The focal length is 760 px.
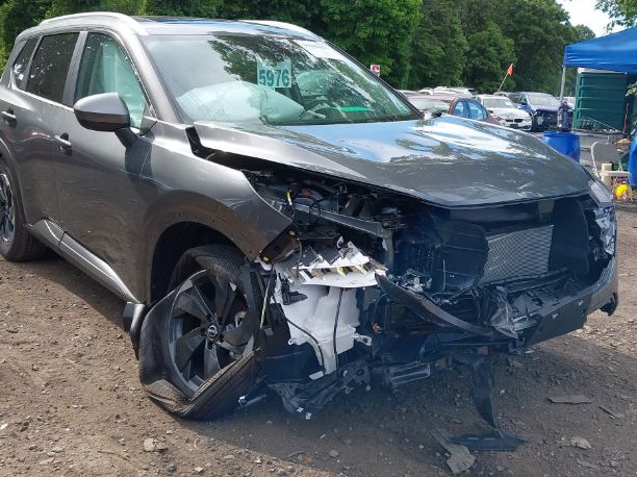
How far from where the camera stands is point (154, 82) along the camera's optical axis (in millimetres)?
3880

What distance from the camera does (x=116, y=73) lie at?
14.2ft

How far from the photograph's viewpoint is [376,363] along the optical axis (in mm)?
3230

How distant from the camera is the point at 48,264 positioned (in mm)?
5968

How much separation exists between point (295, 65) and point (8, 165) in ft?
7.86

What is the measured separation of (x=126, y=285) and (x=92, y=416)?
2.42ft

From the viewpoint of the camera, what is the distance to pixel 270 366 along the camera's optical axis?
10.3 feet

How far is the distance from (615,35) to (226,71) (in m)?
9.71

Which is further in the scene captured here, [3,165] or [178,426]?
[3,165]

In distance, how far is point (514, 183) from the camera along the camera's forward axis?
3.38 meters

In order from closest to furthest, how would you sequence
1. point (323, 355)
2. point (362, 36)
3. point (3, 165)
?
point (323, 355), point (3, 165), point (362, 36)

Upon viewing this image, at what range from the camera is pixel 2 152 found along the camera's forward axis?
219 inches

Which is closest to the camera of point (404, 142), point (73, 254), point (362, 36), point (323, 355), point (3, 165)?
point (323, 355)

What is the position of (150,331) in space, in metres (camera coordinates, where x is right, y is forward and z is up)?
(-0.82, 3.70, -0.45)

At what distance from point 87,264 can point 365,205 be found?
2048 millimetres

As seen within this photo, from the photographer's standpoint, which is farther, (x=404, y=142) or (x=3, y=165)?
(x=3, y=165)

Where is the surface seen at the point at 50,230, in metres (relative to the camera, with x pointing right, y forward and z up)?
(-1.75, 4.94, 0.05)

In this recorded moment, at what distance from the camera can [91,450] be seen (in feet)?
11.0

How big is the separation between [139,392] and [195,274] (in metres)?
0.80

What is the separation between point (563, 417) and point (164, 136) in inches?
95.8

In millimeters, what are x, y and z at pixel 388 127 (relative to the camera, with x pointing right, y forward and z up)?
(374, 4045, 590)

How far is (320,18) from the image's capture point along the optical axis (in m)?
39.6

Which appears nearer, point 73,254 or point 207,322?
point 207,322
